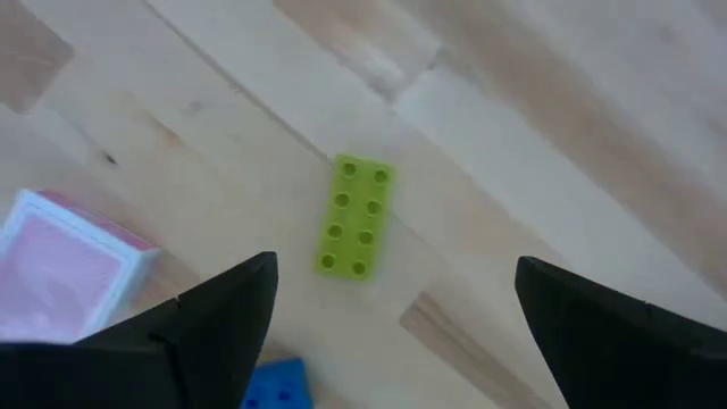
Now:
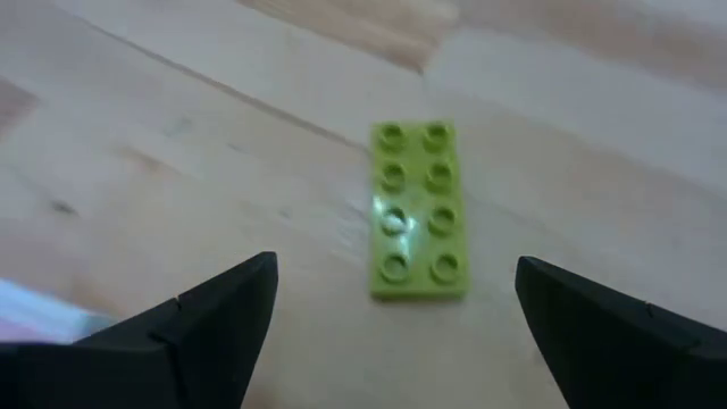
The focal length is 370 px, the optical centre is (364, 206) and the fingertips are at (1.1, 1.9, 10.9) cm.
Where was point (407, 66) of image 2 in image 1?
[381, 99]
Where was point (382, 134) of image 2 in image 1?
[342, 168]
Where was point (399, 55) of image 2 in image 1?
[380, 85]
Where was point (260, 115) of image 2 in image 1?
[258, 116]
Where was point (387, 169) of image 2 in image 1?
[338, 195]
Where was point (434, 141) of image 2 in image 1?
[376, 183]
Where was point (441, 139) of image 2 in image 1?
[382, 181]
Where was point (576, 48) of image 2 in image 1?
[517, 115]
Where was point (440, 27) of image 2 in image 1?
[422, 63]
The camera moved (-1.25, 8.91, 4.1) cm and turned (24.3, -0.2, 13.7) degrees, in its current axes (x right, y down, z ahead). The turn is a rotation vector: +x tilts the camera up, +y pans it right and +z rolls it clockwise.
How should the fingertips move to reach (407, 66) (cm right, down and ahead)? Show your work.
Same point in image 1: (381, 99)
Lens distortion: small
With the camera's turn undone = (381, 99) rotated by (-24.3, 0.2, -13.7) degrees = (375, 257)
Parallax in y = 257 − 66 = 191 px
Pixels from centre = 257 − 206 = 51 px
Depth = (focal length × move down − pixels from centre × move ahead) ÷ parallax = (370 × 8.91 − 51 × 4.1) ÷ 191 = (3296.7 − 209.1) ÷ 191 = 3087.6 ÷ 191 = 16.2 cm
Right of the camera = (x − centre x) × depth ÷ focal length = (407 − 364) × 16.2 ÷ 370 = 1.9 cm
Down from the camera = (y − centre y) × depth ÷ focal length = (66 − 206) × 16.2 ÷ 370 = -6.1 cm
Offset = (right, down, depth) − fingertips = (1.9, -6.1, 16.2) − (1.1, 1.9, 10.9) = (0.8, -8.0, 5.3) cm
Would closing now pinch that exact spot? no
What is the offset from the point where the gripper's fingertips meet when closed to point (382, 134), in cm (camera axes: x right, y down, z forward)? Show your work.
Same point in image 1: (342, 168)
Lens distortion: small
With the camera's turn undone = (342, 168) rotated by (-24.3, 0.2, -13.7) degrees = (353, 334)
Parallax in y = 334 − 134 = 200 px
Pixels from centre = 334 − 206 = 128 px
Depth = (focal length × move down − pixels from centre × move ahead) ÷ parallax = (370 × 8.91 − 128 × 4.1) ÷ 200 = (3296.7 − 524.8) ÷ 200 = 2771.9 ÷ 200 = 13.9 cm
Right of the camera = (x − centre x) × depth ÷ focal length = (382 − 364) × 13.9 ÷ 370 = 0.7 cm
Down from the camera = (y − centre y) × depth ÷ focal length = (134 − 206) × 13.9 ÷ 370 = -2.7 cm
Offset = (right, down, depth) − fingertips = (0.7, -2.7, 13.9) − (1.1, 1.9, 10.9) = (-0.4, -4.6, 3.0) cm
Would closing now pinch that exact spot? no
